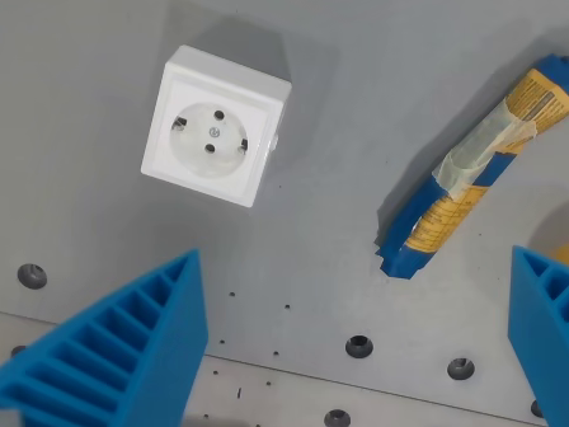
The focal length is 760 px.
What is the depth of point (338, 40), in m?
0.423
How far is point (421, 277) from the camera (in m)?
0.487
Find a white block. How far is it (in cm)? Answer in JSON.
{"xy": [219, 107], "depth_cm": 39.3}
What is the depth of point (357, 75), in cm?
43.2
